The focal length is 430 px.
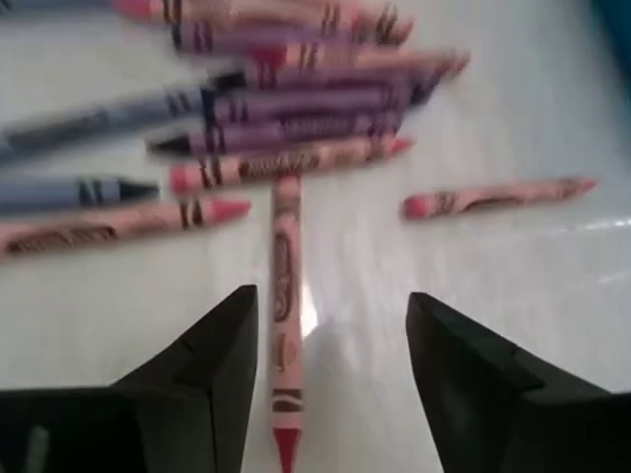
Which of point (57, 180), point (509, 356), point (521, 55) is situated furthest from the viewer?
point (521, 55)

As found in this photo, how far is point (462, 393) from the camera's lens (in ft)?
0.26

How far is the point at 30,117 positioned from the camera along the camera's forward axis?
0.13 meters

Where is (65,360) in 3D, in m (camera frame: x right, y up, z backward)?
(-0.064, -0.031, -0.104)

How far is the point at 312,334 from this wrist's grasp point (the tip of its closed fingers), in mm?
24

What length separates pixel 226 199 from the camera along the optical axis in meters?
0.14

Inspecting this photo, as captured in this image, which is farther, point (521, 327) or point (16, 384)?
point (521, 327)

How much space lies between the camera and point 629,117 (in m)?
0.22

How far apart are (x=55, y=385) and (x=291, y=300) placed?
0.218 ft

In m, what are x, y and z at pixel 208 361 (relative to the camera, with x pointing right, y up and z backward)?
(-0.017, -0.020, -0.065)

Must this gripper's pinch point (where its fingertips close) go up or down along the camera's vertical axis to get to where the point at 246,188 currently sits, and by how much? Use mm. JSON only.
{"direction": "up", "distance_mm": 35}

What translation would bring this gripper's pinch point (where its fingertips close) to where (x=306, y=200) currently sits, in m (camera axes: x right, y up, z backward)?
(-0.008, 0.032, -0.040)

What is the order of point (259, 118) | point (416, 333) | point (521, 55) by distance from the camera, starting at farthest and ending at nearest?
point (521, 55) > point (259, 118) > point (416, 333)

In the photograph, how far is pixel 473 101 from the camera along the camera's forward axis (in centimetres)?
19.7

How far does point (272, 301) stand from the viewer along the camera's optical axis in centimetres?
13.0

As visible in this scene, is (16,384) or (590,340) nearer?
(16,384)

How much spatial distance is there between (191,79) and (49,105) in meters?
0.05

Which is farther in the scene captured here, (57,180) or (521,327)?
(521,327)

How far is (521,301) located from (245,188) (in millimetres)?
112

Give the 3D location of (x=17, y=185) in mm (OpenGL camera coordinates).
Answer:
(-82, 14, -112)

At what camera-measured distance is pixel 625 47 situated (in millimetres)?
212

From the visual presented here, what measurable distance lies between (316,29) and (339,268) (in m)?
0.10

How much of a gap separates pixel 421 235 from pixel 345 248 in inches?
1.30

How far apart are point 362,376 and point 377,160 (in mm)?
82

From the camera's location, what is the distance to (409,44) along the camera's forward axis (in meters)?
0.19

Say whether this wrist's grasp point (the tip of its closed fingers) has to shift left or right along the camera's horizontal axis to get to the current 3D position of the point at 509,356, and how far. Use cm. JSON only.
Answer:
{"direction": "right", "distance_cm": 2.7}

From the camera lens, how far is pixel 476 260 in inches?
6.52
